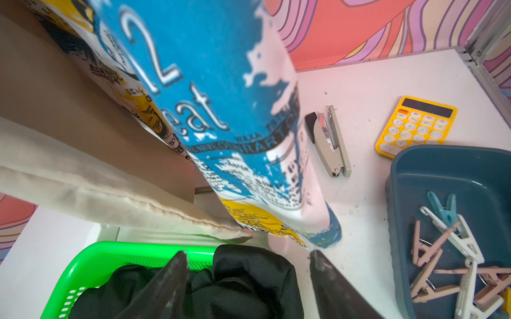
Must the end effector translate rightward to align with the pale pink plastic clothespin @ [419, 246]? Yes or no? Yes
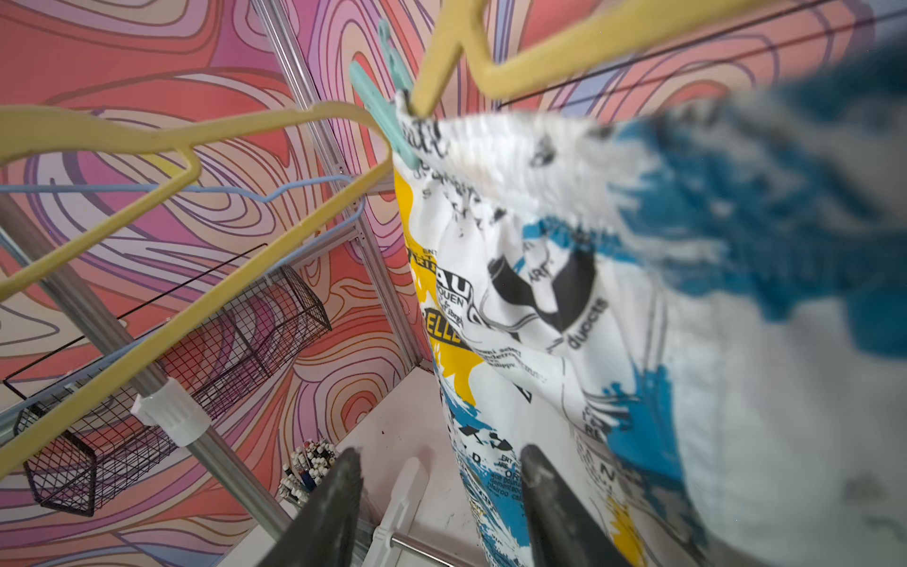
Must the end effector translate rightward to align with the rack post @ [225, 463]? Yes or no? No
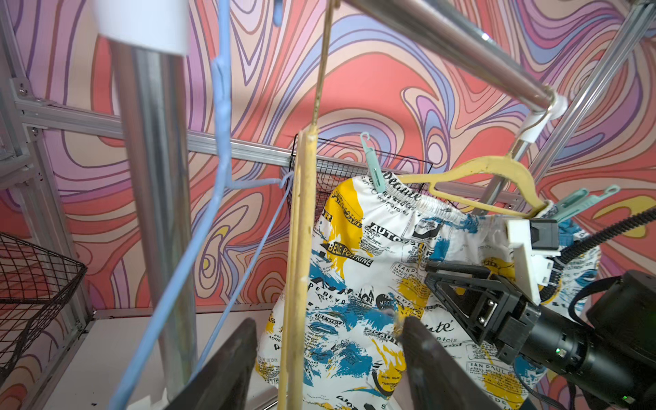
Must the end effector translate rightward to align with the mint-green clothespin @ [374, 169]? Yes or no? Yes
